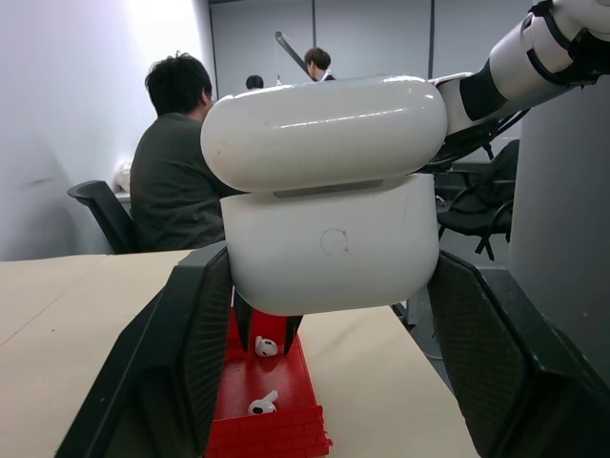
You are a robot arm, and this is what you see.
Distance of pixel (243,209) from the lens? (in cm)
9 cm or so.
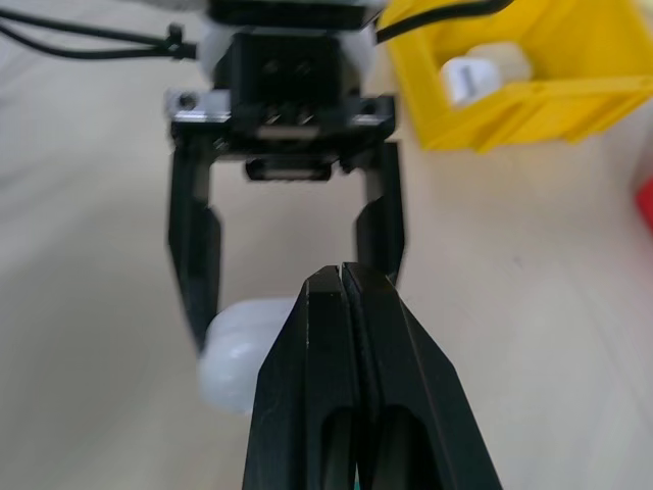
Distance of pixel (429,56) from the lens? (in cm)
29 cm or so.
